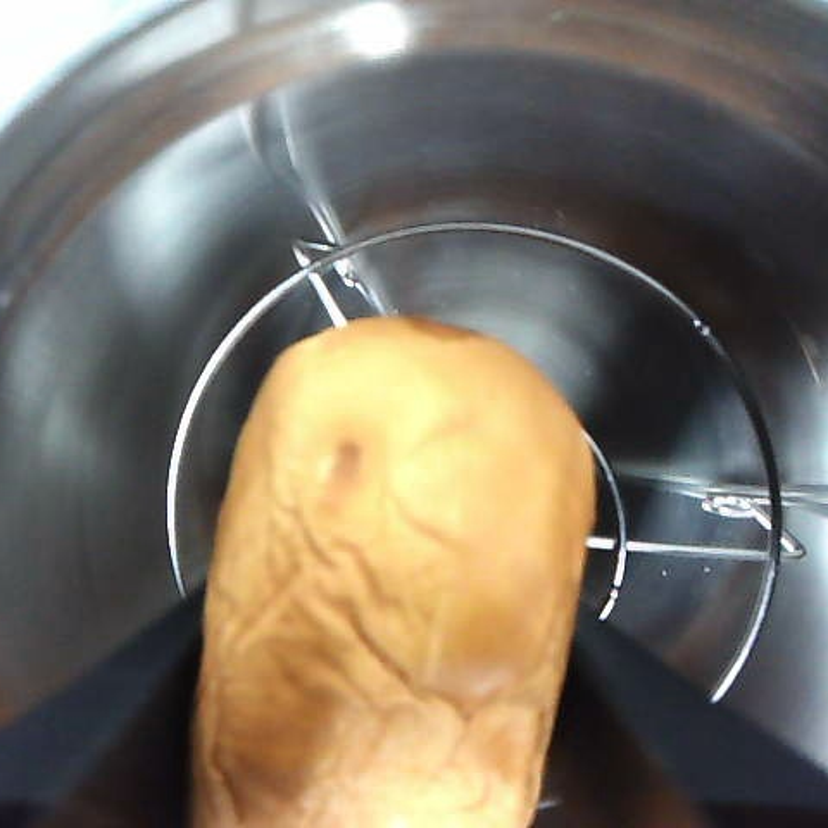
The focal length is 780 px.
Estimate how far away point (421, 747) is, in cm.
8.0
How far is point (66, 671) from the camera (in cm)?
12.7
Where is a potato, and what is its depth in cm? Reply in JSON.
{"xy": [395, 577], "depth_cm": 7.9}
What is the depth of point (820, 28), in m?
0.101
